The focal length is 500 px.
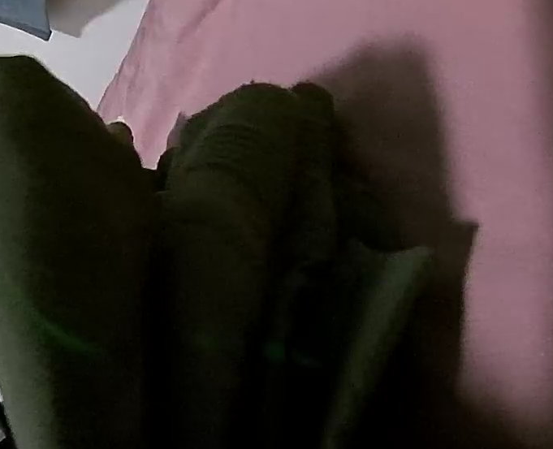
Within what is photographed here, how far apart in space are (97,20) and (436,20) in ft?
2.678

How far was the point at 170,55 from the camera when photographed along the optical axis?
1.010ft

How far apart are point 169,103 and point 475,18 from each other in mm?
229

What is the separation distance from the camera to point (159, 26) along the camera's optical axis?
355 millimetres

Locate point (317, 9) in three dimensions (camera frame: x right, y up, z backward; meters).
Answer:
(0.014, 0.066, -0.147)

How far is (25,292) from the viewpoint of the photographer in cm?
5.8

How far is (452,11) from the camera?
9.6cm

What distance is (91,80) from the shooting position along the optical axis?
94.0cm

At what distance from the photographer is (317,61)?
0.478ft

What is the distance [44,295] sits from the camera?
5.8cm

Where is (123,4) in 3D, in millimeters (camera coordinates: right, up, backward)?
(-242, 362, -744)

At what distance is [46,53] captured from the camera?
854 millimetres

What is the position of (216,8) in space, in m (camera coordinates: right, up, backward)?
(-0.028, 0.108, -0.237)

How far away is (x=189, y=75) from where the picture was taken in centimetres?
26.4
